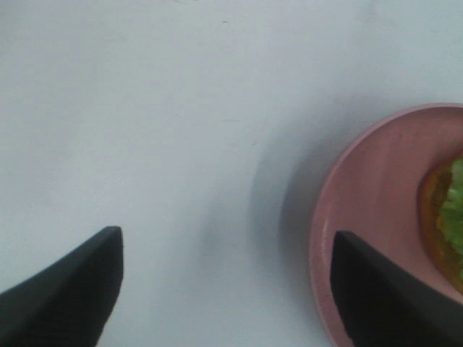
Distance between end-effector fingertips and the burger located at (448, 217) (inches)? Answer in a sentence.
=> From the end effector fingertips to the burger located at (448, 217) it is 6.6 in.
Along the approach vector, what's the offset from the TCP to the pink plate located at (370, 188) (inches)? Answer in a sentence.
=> In the pointing direction, the distance still to close between the jaws and the pink plate located at (370, 188) is 5.1 in.
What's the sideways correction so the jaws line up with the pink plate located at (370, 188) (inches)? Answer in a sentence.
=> The lateral move that lines the hand up with the pink plate located at (370, 188) is 3.9 in right.
